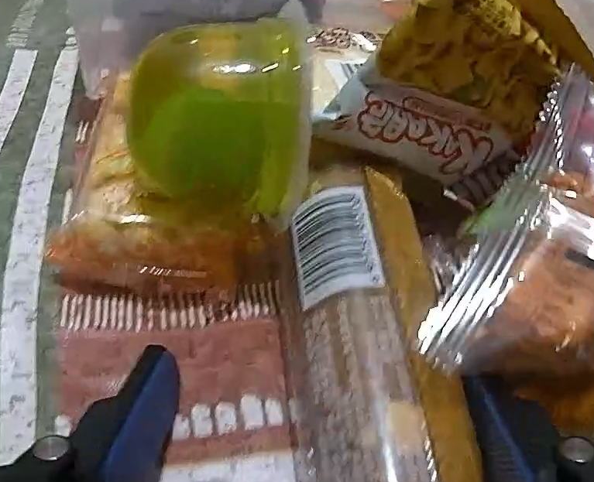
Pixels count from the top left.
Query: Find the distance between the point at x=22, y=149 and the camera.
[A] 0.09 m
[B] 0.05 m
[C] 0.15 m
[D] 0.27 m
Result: [C] 0.15 m
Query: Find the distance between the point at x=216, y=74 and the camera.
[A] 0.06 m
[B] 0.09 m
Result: [B] 0.09 m
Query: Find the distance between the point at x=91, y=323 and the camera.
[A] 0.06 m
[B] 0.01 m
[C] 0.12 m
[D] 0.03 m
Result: [C] 0.12 m
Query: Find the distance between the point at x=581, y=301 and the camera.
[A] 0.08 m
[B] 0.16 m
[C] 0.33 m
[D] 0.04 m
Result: [A] 0.08 m
